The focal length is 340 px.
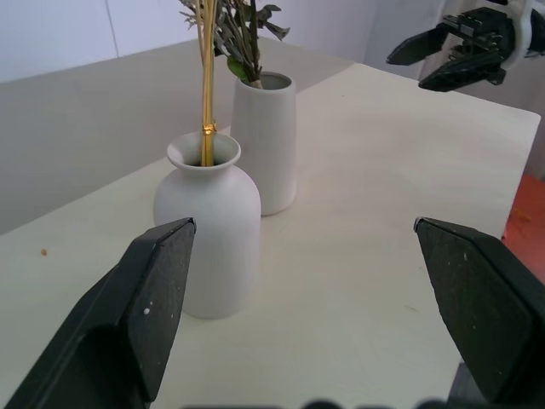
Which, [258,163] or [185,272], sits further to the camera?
[258,163]

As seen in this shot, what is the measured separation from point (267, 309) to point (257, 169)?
132 millimetres

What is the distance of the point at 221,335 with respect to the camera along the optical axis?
0.866 ft

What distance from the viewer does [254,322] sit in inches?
10.77

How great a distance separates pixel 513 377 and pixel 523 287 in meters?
0.02

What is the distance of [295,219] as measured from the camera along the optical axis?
37.1cm

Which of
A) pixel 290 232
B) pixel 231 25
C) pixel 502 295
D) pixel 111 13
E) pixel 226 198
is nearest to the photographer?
pixel 502 295

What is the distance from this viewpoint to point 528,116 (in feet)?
2.08

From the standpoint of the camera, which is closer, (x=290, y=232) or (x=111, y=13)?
(x=290, y=232)

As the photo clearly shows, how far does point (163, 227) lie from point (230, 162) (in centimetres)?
11.7

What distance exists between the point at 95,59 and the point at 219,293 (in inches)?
25.80

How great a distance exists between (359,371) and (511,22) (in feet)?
1.15

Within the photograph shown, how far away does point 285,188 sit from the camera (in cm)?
35.7

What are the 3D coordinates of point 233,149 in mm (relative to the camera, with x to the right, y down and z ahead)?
(-25, -37, 224)

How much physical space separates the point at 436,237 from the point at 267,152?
0.790 ft

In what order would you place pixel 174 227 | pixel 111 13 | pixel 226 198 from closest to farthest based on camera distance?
pixel 174 227 → pixel 226 198 → pixel 111 13

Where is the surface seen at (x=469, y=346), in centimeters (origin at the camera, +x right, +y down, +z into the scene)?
(4.7, 3.3, 7.9)

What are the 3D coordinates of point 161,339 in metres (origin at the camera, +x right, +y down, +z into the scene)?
(-0.025, 0.030, 0.075)

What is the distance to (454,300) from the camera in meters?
0.08

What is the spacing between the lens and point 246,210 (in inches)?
8.86

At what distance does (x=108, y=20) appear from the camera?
67.3 centimetres

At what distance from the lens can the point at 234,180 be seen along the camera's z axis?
8.55 inches

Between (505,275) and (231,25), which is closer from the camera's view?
(505,275)
